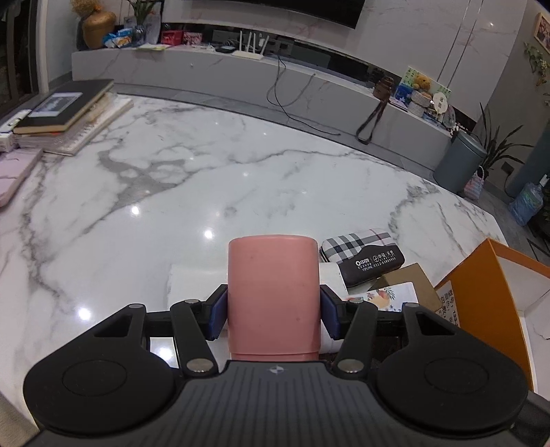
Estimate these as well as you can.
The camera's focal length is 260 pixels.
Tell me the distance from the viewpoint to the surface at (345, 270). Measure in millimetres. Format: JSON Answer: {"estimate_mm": 252}
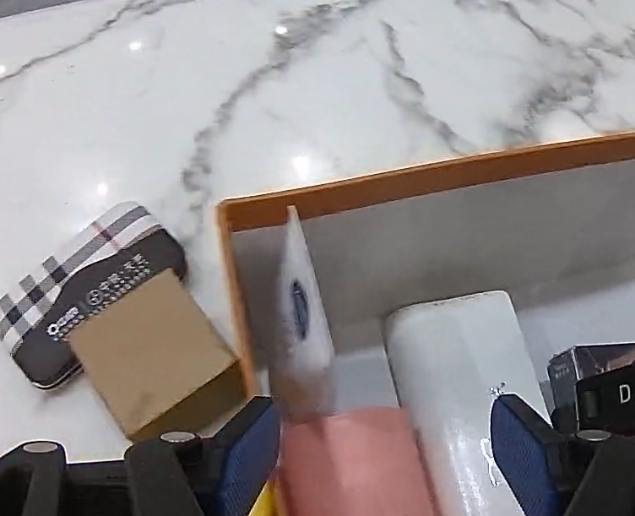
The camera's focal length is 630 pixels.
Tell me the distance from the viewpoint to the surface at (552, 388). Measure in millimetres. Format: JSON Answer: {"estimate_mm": 272}
